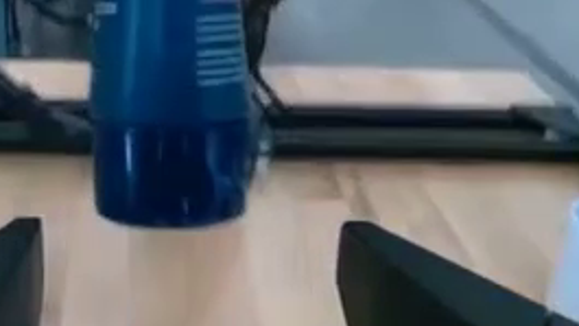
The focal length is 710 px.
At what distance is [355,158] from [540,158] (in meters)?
0.177

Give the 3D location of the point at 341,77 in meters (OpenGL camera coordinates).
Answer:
(0.054, 0.096, -0.819)

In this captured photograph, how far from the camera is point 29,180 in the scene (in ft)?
1.962

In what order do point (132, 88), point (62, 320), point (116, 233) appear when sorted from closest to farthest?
1. point (132, 88)
2. point (62, 320)
3. point (116, 233)

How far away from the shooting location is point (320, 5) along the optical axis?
325.0 cm

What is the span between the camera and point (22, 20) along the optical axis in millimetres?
1998

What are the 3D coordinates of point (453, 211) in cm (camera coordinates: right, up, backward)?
(13.4, -4.0, -65.2)

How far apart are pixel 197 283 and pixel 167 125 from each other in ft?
1.409

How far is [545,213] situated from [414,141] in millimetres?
125

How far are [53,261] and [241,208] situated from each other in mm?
438

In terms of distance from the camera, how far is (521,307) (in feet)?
0.280

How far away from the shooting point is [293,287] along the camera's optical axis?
0.542 metres

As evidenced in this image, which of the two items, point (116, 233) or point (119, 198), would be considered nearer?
point (119, 198)

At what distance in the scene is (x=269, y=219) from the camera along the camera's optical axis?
604 mm

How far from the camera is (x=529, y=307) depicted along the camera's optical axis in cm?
8.6

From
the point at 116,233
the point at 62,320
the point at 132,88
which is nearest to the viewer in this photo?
the point at 132,88

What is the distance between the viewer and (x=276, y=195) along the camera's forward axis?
0.632 meters

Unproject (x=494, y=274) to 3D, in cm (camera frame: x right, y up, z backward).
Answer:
(15.1, -8.4, -59.1)

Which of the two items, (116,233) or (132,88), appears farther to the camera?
(116,233)

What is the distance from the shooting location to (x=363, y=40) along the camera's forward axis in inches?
117.89

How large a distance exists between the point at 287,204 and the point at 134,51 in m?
0.517

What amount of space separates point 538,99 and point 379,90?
161mm

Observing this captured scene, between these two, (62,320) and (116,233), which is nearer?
(62,320)
